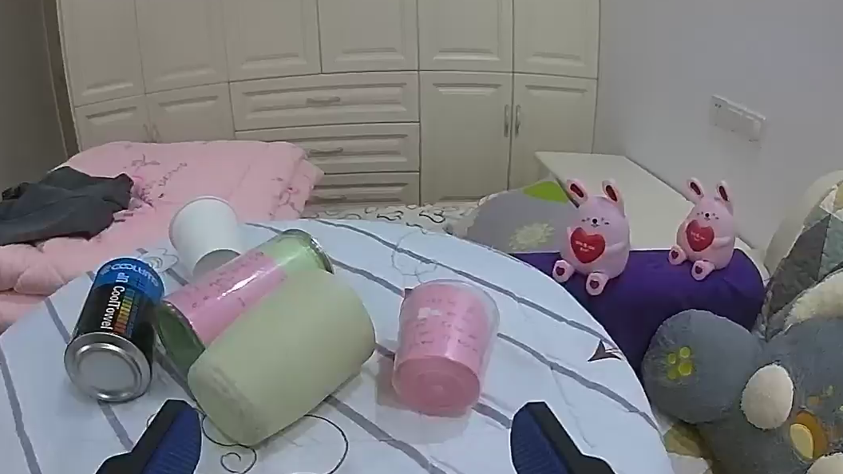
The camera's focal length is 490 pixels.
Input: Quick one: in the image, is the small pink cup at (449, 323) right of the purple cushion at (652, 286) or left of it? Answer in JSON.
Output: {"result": "left"}
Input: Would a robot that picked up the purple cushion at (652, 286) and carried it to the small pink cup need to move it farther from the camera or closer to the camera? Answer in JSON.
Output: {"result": "closer"}
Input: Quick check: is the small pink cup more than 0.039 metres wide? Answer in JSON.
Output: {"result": true}
